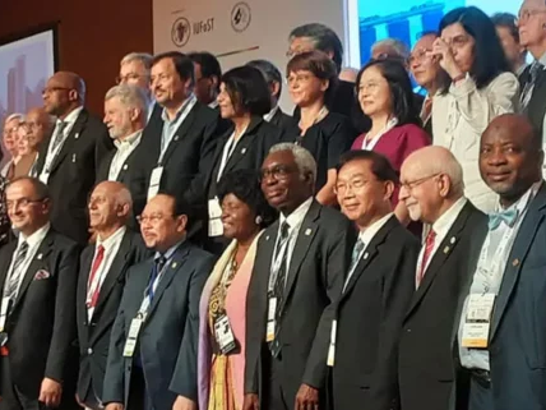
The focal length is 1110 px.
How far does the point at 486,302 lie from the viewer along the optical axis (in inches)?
129

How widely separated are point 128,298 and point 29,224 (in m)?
0.86

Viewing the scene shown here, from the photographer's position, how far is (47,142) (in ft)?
19.2

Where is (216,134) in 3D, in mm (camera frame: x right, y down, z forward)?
(-260, -322, 5097)

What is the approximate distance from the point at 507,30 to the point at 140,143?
1.79m

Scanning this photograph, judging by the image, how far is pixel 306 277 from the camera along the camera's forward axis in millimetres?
4049

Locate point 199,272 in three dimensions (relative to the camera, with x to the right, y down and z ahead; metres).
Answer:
(-0.31, 0.28, 4.66)

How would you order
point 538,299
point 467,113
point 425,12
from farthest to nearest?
point 425,12 > point 467,113 > point 538,299

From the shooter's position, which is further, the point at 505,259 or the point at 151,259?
the point at 151,259

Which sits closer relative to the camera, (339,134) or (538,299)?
(538,299)

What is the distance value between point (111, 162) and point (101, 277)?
2.14ft

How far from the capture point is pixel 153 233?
188 inches

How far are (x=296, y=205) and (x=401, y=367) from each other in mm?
898

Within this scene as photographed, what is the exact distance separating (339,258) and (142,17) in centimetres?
458

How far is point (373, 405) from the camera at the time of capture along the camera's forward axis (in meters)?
3.68

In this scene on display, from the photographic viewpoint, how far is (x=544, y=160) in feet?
11.8

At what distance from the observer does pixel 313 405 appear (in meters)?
3.82

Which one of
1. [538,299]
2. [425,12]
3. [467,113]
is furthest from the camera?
[425,12]

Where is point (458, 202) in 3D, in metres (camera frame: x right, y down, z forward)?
(0.61, -0.01, 3.64)

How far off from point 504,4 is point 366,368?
7.41ft

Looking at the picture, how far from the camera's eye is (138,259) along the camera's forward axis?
16.5 feet

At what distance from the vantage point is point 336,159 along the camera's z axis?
14.8 ft

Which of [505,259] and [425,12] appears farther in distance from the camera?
[425,12]
